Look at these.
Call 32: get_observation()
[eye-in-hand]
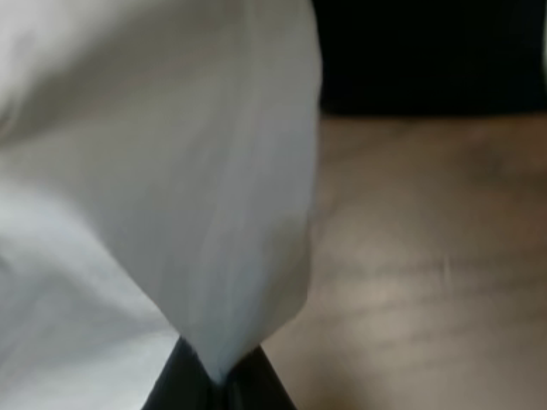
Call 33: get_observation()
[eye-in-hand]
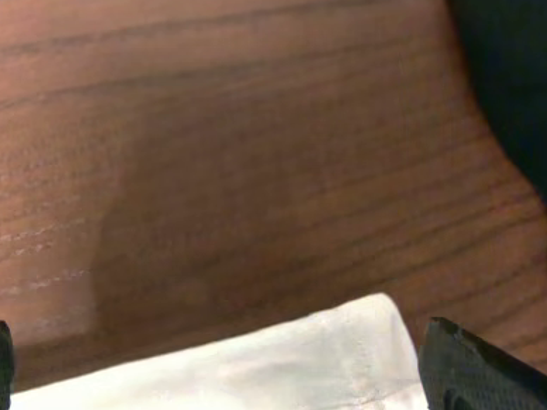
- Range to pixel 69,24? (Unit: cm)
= 13.2
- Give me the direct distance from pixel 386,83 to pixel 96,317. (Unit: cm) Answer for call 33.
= 10.5
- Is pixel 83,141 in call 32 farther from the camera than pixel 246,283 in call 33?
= yes
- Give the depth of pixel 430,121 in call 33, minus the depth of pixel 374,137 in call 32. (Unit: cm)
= -3.7
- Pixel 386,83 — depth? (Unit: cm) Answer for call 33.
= 13.4
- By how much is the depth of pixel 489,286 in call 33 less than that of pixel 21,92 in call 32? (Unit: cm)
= 3.5
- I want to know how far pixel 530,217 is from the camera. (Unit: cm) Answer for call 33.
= 13.1
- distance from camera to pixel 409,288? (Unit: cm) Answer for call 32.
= 19.6
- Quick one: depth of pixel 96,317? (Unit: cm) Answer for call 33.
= 12.3
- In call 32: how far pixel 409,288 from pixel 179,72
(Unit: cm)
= 12.5
